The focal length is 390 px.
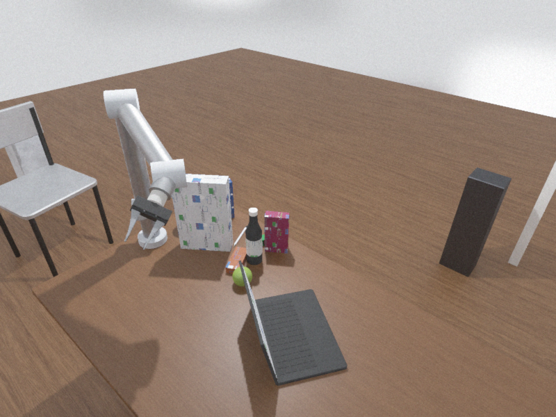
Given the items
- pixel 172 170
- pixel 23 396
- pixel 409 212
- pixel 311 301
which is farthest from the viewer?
pixel 409 212

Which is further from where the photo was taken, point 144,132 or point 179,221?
point 179,221

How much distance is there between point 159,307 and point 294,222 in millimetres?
1511

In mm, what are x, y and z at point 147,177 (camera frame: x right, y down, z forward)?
(-467, -111, 1380)

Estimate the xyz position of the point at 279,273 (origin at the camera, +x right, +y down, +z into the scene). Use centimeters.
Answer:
(0.6, 23.8, 141.2)

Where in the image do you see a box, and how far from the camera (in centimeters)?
(276, 231), 144.8 centimeters

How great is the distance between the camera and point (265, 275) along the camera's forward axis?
1403 mm

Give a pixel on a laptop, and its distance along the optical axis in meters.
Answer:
(295, 336), 1.174 meters

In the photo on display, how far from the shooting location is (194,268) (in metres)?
1.428

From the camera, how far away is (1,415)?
157.2 centimetres

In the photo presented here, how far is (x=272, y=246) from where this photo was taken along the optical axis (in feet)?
4.894

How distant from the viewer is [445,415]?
0.994m

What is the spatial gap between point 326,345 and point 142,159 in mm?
860

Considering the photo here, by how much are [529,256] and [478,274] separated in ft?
1.390

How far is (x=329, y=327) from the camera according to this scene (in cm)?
120.1

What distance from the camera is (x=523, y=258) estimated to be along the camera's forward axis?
240.5 cm

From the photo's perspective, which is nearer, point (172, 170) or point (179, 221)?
point (172, 170)

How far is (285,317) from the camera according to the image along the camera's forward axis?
4.032 feet

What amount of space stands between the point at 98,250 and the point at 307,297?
1655 millimetres
